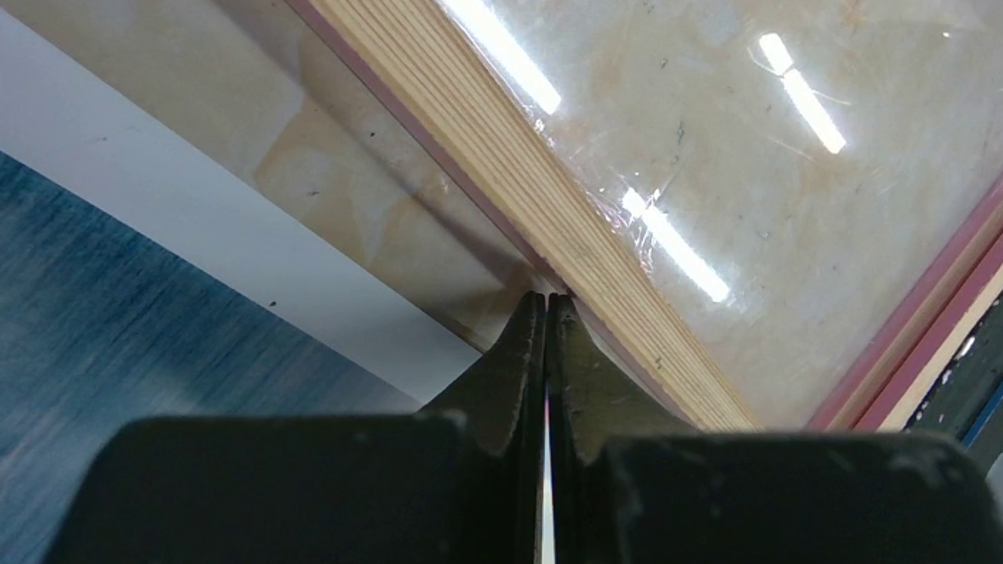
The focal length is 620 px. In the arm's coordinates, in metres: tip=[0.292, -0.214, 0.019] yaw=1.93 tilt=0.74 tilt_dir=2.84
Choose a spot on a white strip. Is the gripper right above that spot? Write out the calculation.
White strip: pixel (20, 96)
Where the gripper would land: (537, 302)
Error right in the image: about -0.090 m
Error up in the image: about 0.054 m
Image right, in the arm's axes = (cos(yaw), sin(yaw)) = (cos(1.93), sin(1.93)) = (-0.352, 0.936)
Image up, in the arm's axes = (-sin(yaw), cos(yaw)) = (-0.936, -0.352)
Move = error right * image right + error up * image up = -0.090 * (-0.352, 0.936) + 0.054 * (-0.936, -0.352) = (-0.019, -0.103) m
Goal = tip + move = (0.292, -0.214) + (-0.019, -0.103) = (0.273, -0.317) m
Length of the move = sqrt((-0.019)^2 + (-0.103)^2) = 0.105 m
Lined up (within 0.02 m)? 0.105 >= 0.02, so no
